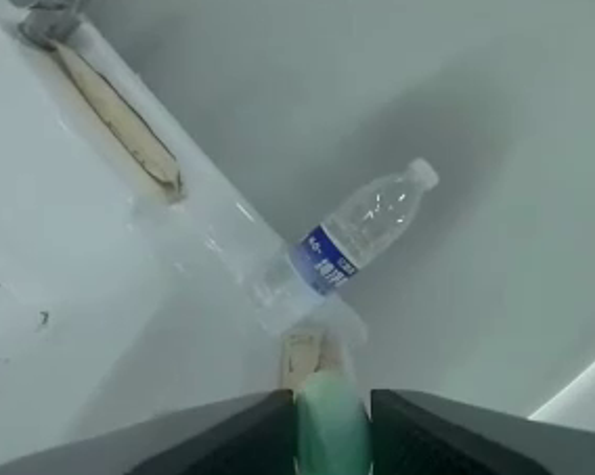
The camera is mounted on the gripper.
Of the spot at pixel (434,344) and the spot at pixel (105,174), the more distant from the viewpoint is the spot at pixel (434,344).
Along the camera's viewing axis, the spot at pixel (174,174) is 0.30 m out.
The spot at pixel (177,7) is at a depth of 0.47 m.
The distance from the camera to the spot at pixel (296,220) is 0.57 m.
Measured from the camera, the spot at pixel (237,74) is 0.50 m away.
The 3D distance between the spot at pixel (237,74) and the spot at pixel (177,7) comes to 0.17 m.
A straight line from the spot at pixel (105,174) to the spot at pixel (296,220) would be 0.37 m long.
